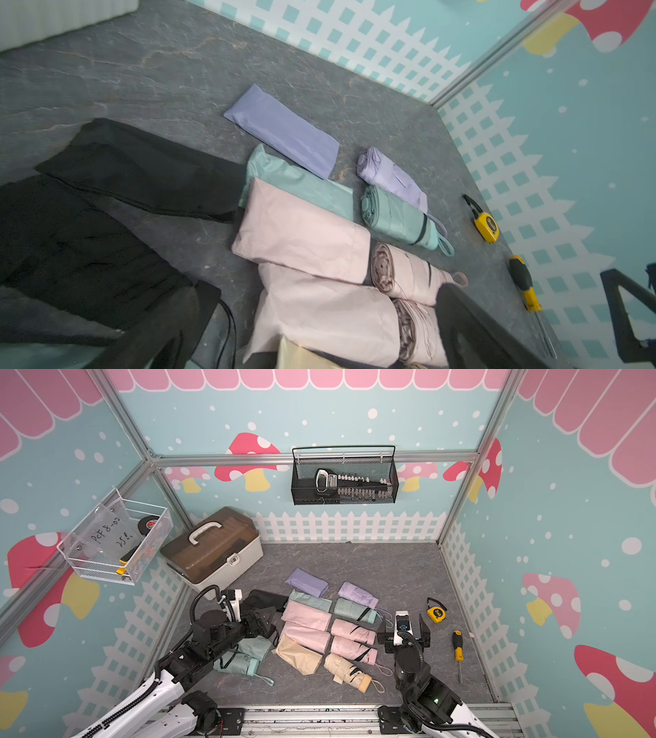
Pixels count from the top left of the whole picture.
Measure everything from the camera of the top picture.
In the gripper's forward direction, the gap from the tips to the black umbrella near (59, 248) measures 6.4 cm.
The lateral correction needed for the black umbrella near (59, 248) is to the left.
